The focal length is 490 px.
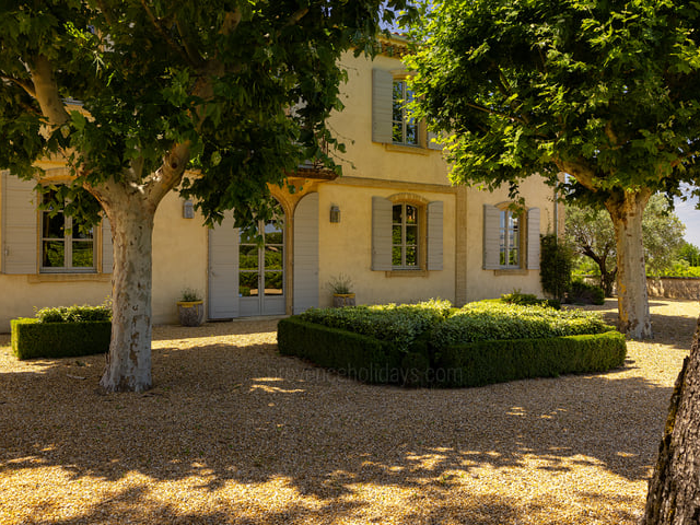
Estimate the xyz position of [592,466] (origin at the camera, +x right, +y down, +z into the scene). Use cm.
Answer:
(166, 139, 331)

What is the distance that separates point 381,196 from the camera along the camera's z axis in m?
12.2

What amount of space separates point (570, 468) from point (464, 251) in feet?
33.4

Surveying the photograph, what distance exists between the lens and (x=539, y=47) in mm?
7364

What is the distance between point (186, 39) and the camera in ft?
16.3

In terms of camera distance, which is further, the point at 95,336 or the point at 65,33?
the point at 95,336

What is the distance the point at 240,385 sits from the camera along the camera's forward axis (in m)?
5.53

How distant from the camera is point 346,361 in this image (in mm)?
5973

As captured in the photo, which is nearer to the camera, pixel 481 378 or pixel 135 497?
pixel 135 497

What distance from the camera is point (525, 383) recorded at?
5.74m

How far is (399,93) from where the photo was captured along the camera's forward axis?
12.7 m

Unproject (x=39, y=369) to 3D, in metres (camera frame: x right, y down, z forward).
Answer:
(-3.85, 1.32, 6.23)

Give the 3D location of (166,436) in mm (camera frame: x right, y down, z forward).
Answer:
(-1421, 1356, 3866)

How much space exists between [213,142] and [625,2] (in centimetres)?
616

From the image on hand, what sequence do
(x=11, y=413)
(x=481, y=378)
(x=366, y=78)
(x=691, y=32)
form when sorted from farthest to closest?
(x=366, y=78) → (x=691, y=32) → (x=481, y=378) → (x=11, y=413)

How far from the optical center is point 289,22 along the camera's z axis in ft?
15.3

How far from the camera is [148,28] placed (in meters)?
5.17

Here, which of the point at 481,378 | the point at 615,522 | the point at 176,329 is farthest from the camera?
the point at 176,329

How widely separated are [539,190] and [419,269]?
4965 millimetres

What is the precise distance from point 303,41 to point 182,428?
3546mm

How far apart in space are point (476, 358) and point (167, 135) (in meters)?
3.91

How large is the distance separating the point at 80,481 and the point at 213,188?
3383mm

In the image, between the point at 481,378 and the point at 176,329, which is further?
the point at 176,329
